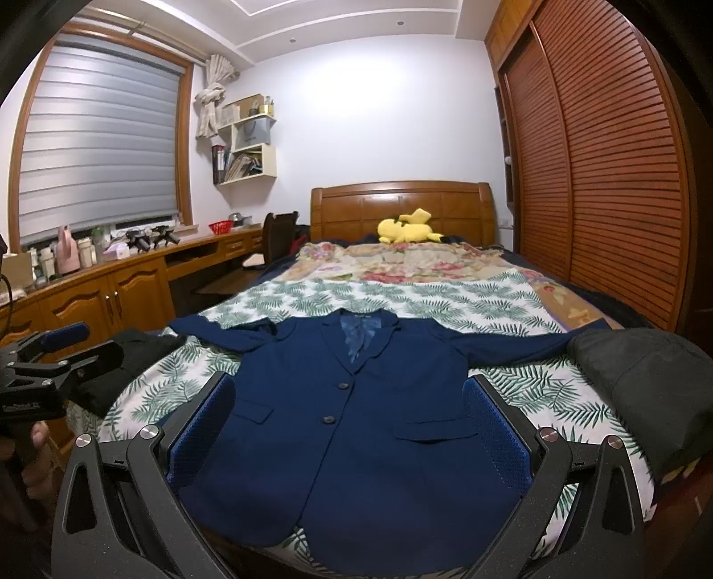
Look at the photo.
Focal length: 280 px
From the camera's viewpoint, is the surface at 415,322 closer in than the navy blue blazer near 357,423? No
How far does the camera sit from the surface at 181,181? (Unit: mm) Its depth is about 1719 mm.
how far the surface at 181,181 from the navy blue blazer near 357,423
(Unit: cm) Looks like 218.1 cm.
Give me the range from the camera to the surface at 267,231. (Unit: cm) Roughly 152.9 cm from the viewpoint.
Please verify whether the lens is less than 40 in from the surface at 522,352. Yes
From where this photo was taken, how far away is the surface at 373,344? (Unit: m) The depth is 0.620 m.
